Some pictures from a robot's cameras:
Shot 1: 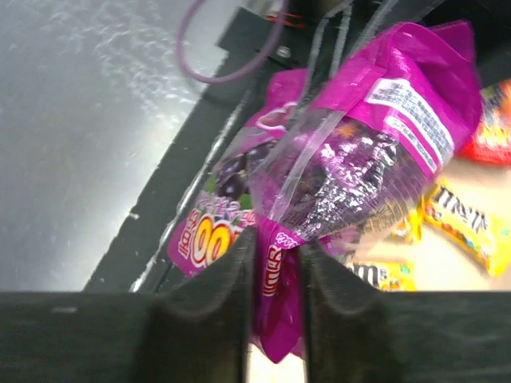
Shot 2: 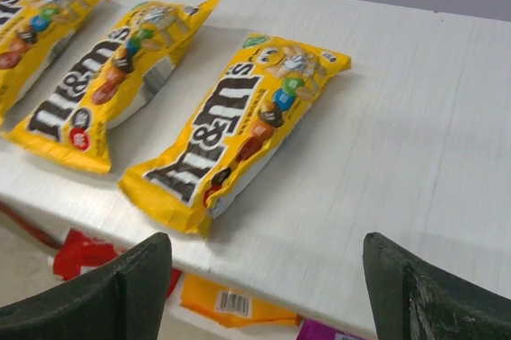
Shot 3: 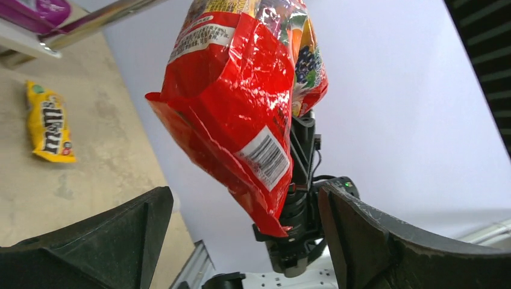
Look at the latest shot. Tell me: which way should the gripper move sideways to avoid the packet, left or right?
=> Right.
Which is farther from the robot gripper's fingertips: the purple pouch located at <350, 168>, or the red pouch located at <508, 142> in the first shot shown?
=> The red pouch.
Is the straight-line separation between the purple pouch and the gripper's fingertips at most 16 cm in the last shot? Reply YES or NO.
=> NO.
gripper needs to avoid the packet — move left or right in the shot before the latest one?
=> Right.
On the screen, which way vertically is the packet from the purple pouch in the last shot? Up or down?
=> Down.
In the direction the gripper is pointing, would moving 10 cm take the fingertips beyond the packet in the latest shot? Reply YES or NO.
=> NO.
